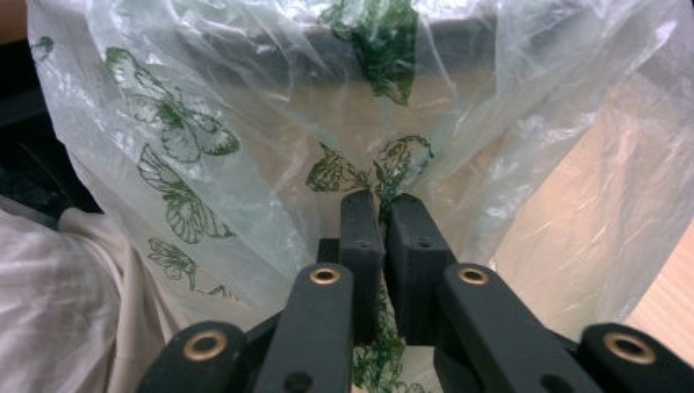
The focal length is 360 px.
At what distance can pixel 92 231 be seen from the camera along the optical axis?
1.391ft

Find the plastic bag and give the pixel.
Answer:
(247, 148)

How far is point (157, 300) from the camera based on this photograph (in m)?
0.389

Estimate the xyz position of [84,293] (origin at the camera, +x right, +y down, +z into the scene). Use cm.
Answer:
(-24.2, 9.0, 32.6)

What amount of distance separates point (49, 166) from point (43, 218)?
0.208ft

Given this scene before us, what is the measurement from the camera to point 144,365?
0.340 m

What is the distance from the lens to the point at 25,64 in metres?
0.432

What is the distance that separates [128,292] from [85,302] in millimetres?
43

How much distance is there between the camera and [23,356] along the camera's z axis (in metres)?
0.261

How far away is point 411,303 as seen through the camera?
81 mm

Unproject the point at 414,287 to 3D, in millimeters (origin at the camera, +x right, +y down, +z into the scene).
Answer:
(16, 21, 81)

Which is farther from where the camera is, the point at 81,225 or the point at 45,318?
the point at 81,225

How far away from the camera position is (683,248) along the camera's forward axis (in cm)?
33.4

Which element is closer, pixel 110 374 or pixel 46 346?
pixel 46 346

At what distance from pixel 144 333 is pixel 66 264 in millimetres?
98

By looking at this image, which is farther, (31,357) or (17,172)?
(17,172)

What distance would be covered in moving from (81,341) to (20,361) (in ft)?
0.147

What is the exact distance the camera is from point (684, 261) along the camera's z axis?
325 mm
